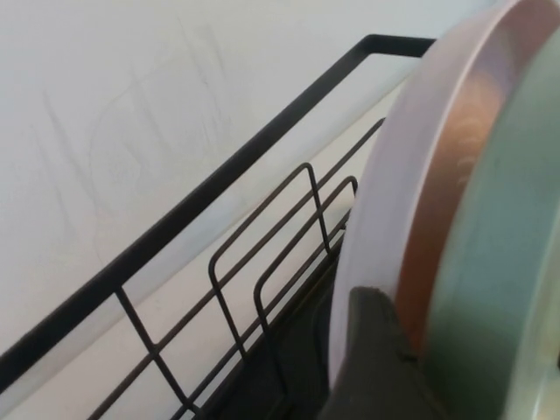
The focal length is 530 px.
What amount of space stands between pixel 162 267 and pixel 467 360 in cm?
32.5

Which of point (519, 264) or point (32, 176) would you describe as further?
point (32, 176)

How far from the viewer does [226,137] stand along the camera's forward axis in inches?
16.12

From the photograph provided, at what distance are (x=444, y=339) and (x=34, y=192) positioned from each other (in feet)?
0.93

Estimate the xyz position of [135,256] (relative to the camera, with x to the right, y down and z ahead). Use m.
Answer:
(-0.067, 0.019, 0.244)

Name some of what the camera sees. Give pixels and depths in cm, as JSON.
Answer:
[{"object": "mint plate", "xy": [499, 263], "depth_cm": 9.3}]

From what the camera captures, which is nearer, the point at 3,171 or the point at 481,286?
the point at 481,286

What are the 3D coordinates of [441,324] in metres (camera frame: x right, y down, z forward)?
(0.029, 0.020, 0.098)

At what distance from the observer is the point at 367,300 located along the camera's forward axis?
4.10 inches

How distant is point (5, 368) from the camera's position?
19.9 cm

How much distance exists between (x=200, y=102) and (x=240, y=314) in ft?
0.51

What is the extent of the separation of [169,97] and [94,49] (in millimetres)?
60

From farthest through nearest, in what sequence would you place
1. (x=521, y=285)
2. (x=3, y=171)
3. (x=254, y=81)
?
(x=254, y=81)
(x=3, y=171)
(x=521, y=285)

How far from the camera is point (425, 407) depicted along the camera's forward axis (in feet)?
0.22

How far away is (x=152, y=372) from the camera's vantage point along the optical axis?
0.34 metres

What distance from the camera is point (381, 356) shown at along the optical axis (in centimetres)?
8.2

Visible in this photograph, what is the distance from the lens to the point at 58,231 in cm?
33.3

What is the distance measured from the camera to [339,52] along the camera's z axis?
0.48 m
